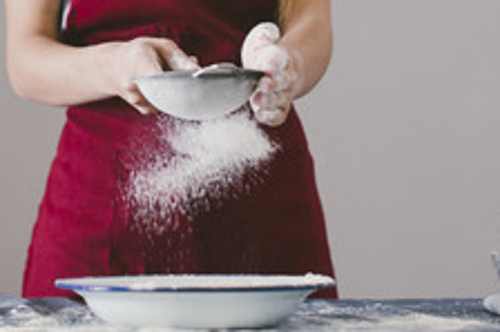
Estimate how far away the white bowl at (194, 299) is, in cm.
90.4
